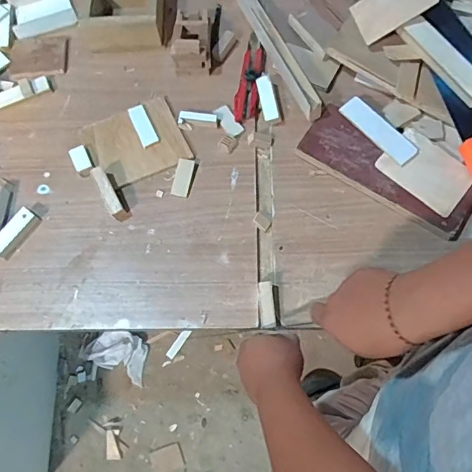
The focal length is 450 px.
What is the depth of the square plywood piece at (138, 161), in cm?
66.7
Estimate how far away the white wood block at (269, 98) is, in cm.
66.9
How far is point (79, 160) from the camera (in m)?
0.65
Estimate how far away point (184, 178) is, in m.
0.64
